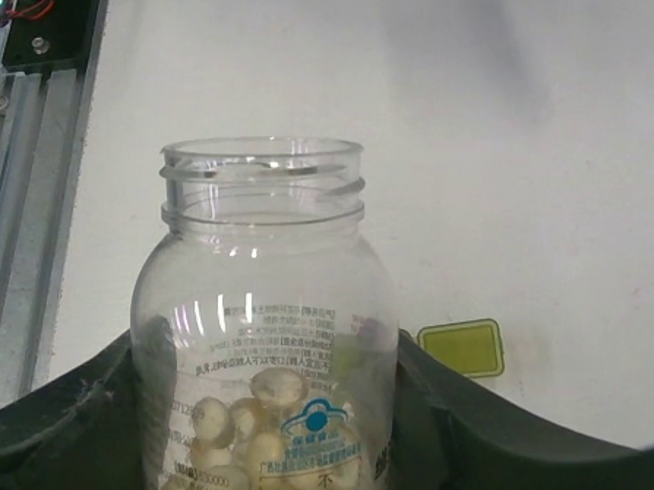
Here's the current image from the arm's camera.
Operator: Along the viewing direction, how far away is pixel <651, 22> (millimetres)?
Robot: 399 mm.
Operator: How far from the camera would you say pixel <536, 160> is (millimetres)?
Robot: 361 mm.
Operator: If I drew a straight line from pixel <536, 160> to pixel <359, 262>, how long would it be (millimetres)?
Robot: 292 mm.
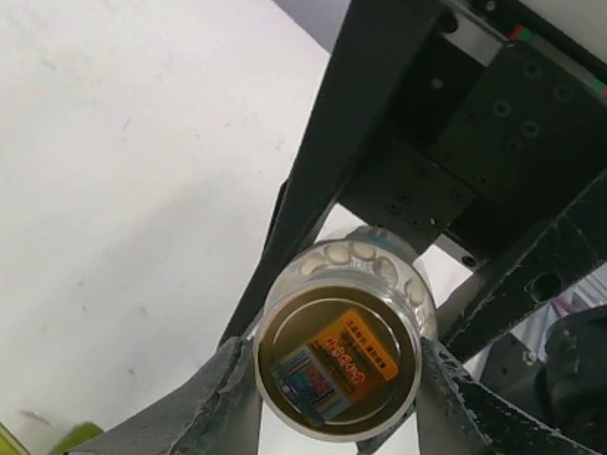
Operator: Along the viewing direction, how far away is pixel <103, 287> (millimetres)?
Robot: 366 mm.
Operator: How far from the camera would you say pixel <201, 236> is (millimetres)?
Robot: 426 mm.
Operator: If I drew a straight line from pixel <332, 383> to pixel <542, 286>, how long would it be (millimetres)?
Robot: 73 mm.
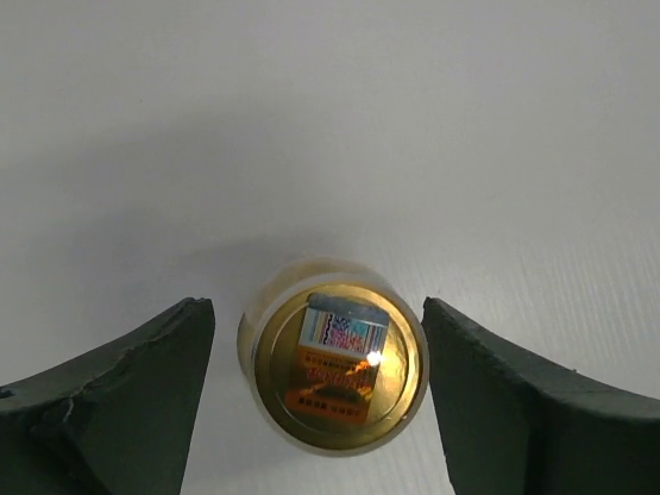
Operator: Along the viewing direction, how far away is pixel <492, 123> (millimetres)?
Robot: 206 mm.
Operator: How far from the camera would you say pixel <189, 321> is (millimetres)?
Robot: 126 mm.
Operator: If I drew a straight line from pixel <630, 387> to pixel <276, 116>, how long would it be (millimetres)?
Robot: 193 mm.
